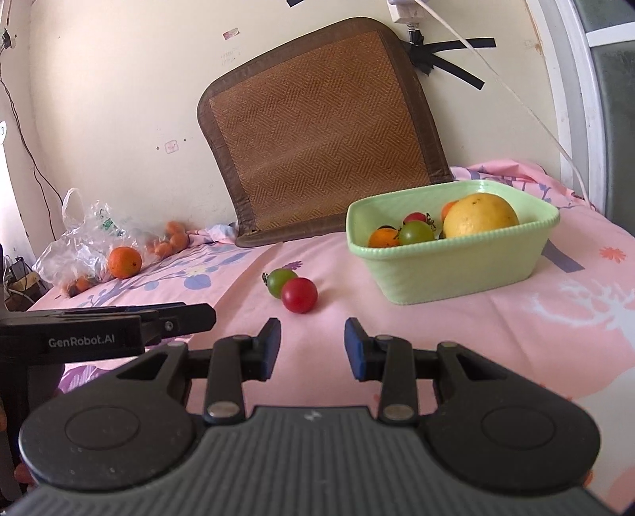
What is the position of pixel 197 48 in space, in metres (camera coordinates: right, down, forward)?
(-0.219, -0.401, 0.444)

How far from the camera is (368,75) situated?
15.74 inches

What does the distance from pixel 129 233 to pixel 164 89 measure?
30.6 cm

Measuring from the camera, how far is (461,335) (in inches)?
6.45

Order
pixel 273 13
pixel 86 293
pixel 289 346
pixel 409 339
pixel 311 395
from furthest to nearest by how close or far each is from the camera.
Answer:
1. pixel 86 293
2. pixel 273 13
3. pixel 289 346
4. pixel 409 339
5. pixel 311 395

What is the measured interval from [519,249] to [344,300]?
0.472ft

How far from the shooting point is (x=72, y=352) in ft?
0.317

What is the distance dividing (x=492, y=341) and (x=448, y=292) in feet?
0.183

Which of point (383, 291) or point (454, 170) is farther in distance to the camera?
point (454, 170)

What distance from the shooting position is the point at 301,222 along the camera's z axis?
0.469 m

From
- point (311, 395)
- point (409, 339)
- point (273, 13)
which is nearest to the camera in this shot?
point (311, 395)

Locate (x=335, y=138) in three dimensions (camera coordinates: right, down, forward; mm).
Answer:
(42, -188, 454)

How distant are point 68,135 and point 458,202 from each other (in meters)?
0.940

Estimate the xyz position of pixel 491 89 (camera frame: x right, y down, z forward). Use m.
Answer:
(0.306, -0.279, 0.374)

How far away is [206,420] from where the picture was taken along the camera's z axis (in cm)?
5.3

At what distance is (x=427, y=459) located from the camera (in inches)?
1.62

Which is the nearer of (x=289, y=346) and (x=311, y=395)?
(x=311, y=395)

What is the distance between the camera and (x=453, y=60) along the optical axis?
0.371m

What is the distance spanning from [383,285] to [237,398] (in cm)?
16.7

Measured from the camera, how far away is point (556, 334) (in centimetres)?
13.0

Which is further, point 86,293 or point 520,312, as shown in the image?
point 86,293

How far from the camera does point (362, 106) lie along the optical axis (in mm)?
424

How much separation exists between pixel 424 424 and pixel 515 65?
570 mm
